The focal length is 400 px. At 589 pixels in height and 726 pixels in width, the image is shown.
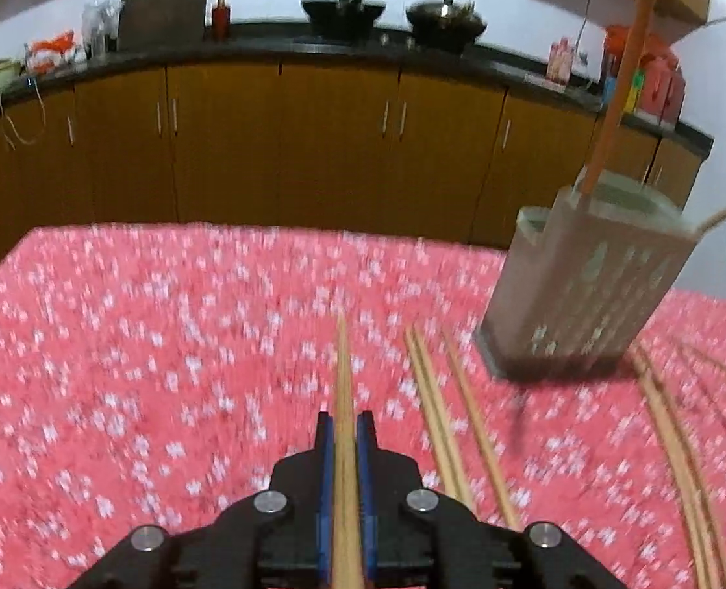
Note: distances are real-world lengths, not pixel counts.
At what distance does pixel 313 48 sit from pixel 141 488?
1267mm

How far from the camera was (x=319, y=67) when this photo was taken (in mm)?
1117

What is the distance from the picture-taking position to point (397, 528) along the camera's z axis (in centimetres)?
7.0

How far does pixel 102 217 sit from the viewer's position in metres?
1.326

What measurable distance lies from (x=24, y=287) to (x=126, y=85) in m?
1.133

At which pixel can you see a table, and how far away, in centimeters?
(87, 423), 19.5 centimeters

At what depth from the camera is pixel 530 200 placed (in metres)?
1.475

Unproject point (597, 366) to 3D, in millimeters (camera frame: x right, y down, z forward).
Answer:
(192, 54, 282)

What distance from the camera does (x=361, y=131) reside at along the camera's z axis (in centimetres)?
126.6

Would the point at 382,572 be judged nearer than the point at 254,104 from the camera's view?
Yes

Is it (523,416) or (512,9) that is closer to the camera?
(523,416)

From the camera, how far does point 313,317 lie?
0.299 meters

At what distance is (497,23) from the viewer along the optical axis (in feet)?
4.884

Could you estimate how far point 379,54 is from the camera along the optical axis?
110.5cm

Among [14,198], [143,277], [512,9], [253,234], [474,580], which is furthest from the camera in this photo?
[512,9]

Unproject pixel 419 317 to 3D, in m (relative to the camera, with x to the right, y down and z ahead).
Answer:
(0.045, 0.018, 0.314)

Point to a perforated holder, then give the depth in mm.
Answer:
(587,287), 222 mm

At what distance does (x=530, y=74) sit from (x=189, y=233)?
1.746 meters

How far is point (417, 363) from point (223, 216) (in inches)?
51.80
